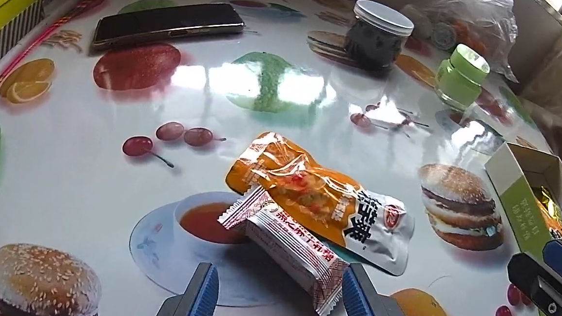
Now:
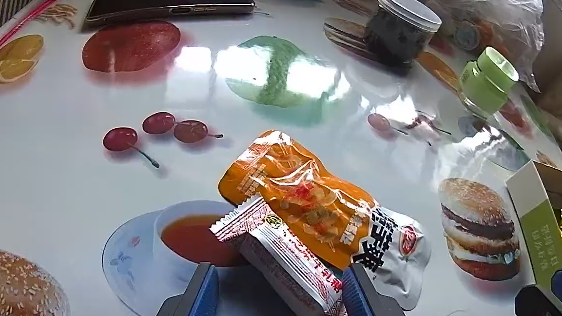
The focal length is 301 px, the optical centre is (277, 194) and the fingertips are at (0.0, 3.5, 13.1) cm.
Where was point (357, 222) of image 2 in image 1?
[345, 201]
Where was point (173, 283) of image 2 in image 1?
[193, 259]
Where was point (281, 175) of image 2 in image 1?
[277, 167]
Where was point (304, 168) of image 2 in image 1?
[297, 161]
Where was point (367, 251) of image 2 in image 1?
[355, 225]
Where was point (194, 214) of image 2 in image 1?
[207, 203]
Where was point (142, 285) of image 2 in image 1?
[166, 263]
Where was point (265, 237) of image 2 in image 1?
[262, 222]
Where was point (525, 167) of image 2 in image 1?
[499, 149]
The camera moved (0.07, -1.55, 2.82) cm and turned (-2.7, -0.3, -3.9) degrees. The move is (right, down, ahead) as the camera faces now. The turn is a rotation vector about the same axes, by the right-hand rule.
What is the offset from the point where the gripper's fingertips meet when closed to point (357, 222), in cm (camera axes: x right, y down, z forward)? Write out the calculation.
Same point in image 1: (345, 201)
Lens distortion: small
With the camera's turn undone = (345, 201) rotated by (2.7, 0.3, 3.9) degrees = (346, 191)
Shift in y = 191 - 222 = -31 px
Pixels from centre = 191 - 194 = -3 px
Depth = (focal length · move down - pixels from centre · move ahead) / shift = (301 · (-1.55) - (-3) · 2.82) / (-31) = (-466.55 - (-8.46)) / (-31) = -458.09 / (-31) = 14.8 cm
Right of the camera = (x - centre x) · depth / focal length = (357 - 277) · 14.8 / 301 = 3.9 cm
Down from the camera = (y - centre y) · depth / focal length = (222 - 194) · 14.8 / 301 = 1.4 cm
From the fingertips = (right, down, depth) - fingertips = (3.9, 1.4, 14.8) - (0.0, 3.5, 13.1) = (3.9, -2.1, 1.7) cm
Between the fingers? no
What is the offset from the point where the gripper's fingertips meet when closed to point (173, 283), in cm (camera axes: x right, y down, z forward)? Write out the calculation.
Same point in image 1: (193, 259)
Lens distortion: too large to triangulate
Depth ≈ 12.3 cm
Right of the camera ≈ -4.6 cm
Down from the camera ≈ 3.9 cm
From the fingertips = (right, down, depth) - fingertips = (-4.6, 3.9, 12.3) - (0.0, 3.5, 13.1) = (-4.6, 0.4, -0.8) cm
Between the fingers? maybe
